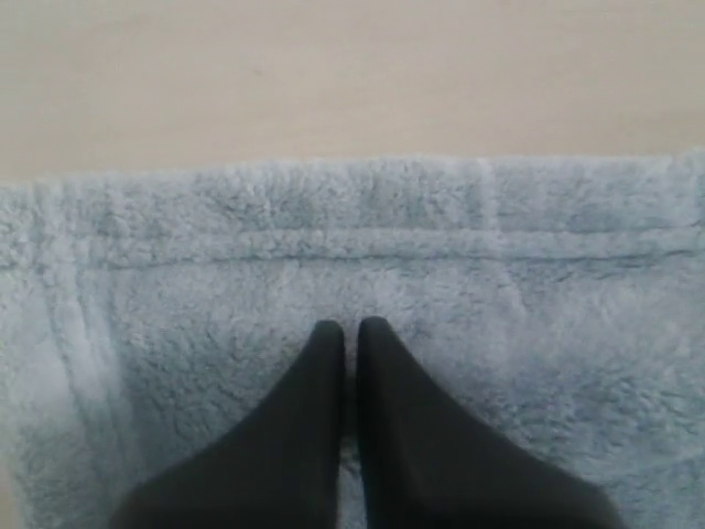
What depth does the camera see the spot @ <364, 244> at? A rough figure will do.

134mm.

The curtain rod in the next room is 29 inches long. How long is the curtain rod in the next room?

29 inches

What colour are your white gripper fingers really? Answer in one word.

Black

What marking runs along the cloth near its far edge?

A raised band parallel to the edge

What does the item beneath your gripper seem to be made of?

It seems to be made of soft, fluffy fabric.

